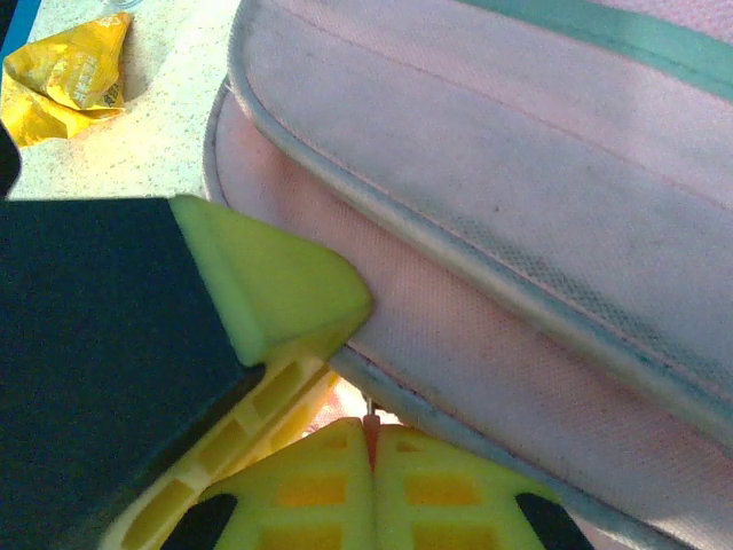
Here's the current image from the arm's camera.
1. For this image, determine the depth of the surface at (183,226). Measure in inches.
2.6 inches or so.
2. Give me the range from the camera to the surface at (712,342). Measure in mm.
The depth is 70 millimetres.
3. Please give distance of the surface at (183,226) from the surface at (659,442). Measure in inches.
They're about 3.2 inches apart.
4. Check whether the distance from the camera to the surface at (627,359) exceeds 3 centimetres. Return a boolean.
true
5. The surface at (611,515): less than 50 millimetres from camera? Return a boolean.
false
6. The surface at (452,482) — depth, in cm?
The camera is 7.1 centimetres from the surface at (452,482).
